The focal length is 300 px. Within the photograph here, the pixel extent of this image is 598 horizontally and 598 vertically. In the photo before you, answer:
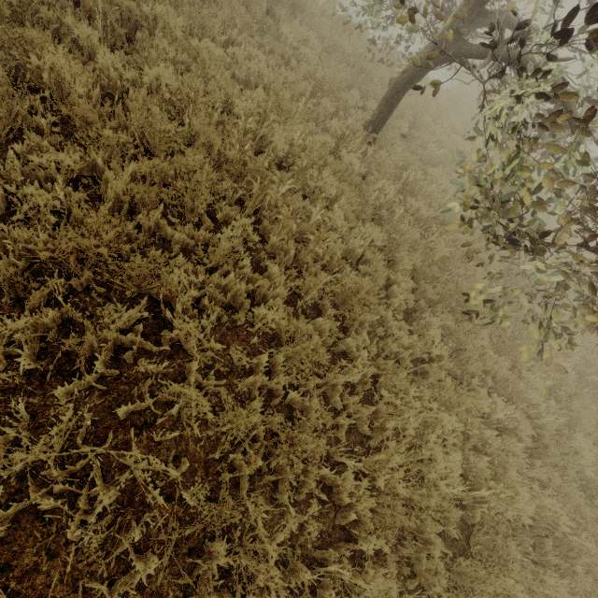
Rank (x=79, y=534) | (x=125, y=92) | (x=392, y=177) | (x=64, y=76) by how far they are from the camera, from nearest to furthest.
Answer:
(x=79, y=534), (x=64, y=76), (x=125, y=92), (x=392, y=177)

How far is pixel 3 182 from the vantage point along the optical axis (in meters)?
2.98

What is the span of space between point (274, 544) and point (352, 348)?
8.00 ft

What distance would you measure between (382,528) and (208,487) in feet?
5.83

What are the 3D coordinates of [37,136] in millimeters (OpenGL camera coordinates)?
(-2873, 1783, -3289)

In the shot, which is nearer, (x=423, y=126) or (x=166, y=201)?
(x=166, y=201)

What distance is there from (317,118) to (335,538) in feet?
24.9

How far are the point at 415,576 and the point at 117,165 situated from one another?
18.8ft

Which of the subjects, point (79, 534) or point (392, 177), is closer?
point (79, 534)

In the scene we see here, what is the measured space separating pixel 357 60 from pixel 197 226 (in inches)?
375

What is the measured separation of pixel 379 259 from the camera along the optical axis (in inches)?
207

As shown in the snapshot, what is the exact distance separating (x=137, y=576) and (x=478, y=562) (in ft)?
11.3

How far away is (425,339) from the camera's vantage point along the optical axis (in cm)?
476

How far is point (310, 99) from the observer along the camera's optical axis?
5.92m

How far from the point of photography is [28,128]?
3.58m

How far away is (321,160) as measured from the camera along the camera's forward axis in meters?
5.66

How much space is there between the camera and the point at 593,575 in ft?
14.0

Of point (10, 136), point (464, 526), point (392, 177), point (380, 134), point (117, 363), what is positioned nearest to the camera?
point (117, 363)

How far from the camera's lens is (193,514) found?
8.66ft

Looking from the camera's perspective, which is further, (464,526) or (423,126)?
(423,126)

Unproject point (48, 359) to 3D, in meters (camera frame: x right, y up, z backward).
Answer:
(-2.23, -0.54, -2.66)

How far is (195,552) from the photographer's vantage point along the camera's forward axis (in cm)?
253

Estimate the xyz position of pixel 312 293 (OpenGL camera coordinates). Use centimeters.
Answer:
(18, 7, -408)
